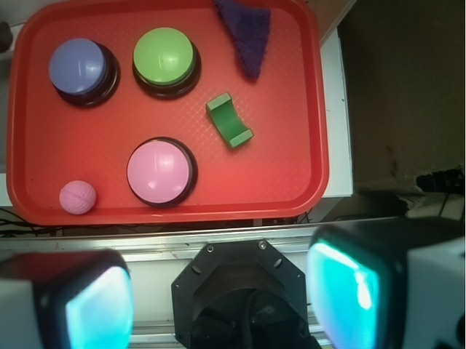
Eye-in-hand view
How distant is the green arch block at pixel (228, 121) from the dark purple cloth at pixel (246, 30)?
About 4.8 in
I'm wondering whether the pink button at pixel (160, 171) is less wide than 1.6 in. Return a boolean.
False
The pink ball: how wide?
About 1.6 in
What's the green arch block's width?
About 1.2 in
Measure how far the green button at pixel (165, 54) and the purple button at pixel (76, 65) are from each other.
About 4.4 in
